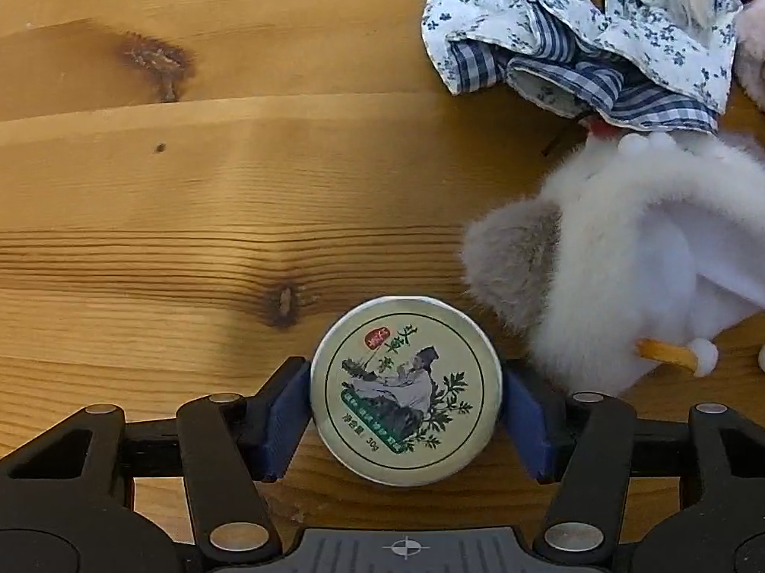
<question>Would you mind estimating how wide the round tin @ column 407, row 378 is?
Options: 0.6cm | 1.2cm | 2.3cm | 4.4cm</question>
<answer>4.4cm</answer>
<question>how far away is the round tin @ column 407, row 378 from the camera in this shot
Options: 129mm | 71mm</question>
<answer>129mm</answer>
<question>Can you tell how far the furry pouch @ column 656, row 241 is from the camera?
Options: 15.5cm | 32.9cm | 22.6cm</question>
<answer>15.5cm</answer>
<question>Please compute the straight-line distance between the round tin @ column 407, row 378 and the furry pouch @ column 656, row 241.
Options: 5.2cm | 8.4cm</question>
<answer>8.4cm</answer>
